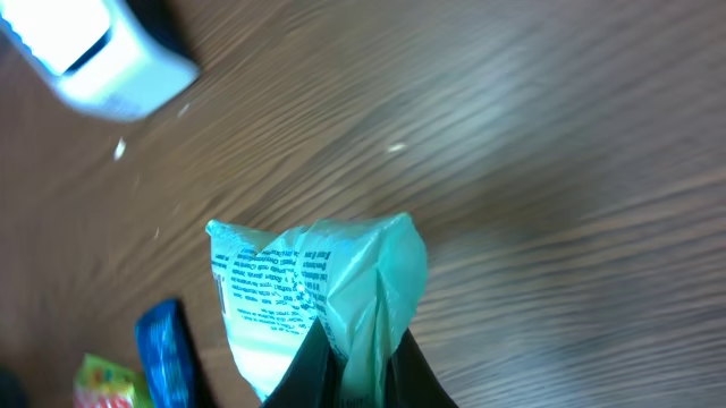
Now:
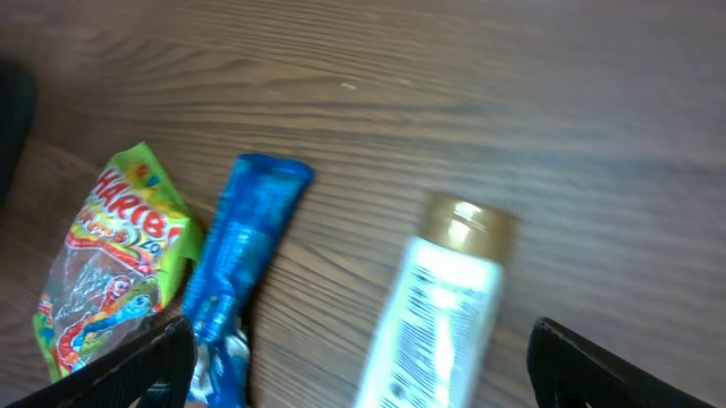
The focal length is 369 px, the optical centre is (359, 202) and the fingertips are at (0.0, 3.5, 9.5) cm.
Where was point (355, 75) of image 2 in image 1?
[154, 226]
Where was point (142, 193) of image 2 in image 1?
[103, 390]
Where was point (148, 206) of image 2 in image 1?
[108, 397]
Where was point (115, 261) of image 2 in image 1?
out of view
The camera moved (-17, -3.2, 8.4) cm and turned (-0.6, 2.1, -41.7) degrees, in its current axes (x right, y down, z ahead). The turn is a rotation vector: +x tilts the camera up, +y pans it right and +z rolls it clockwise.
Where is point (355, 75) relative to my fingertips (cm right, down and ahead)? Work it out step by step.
In image 1: (154, 226)
Lens distortion: small
Without the rotation = (154, 226) rotated by (0.6, -2.1, 41.7) degrees = (175, 73)
Shift in x = 175 − 355 = -180 px
Pixels from centre = 175 − 359 = -184 px
Depth = (focal length × move right − pixels from centre × move ahead) ÷ shift = (369 × (-17) − (-184) × 8.4) ÷ (-180) = (-6273 − (-1545.6)) ÷ (-180) = -4727.4 ÷ (-180) = 26.3 cm
Right of the camera = (x − centre x) × depth ÷ focal length = (355 − 359) × 26.3 ÷ 369 = -0.3 cm
Down from the camera = (y − centre y) × depth ÷ focal length = (75 − 202) × 26.3 ÷ 369 = -9.1 cm
Offset = (right, down, depth) − fingertips = (-0.3, -9.1, 26.3) − (0.0, 3.5, 9.5) = (-0.3, -12.6, 16.8) cm
Between the fingers? no
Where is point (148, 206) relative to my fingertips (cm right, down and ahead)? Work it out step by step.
In image 1: (108, 397)
Lens distortion: small
Without the rotation = (108, 397) rotated by (0.6, -2.1, 41.7) degrees = (22, 172)
Shift in x = 22 − 148 = -126 px
Pixels from centre = 22 − 359 = -337 px
Depth = (focal length × move right − pixels from centre × move ahead) ÷ shift = (369 × (-17) − (-337) × 8.4) ÷ (-126) = (-6273 − (-2830.8)) ÷ (-126) = -3442.2 ÷ (-126) = 27.3 cm
Right of the camera ≈ -15.8 cm
Down from the camera ≈ 0.3 cm
Offset = (right, down, depth) − fingertips = (-15.8, 0.3, 27.3) − (0.0, 3.5, 9.5) = (-15.8, -3.2, 17.8) cm
Between the fingers? no
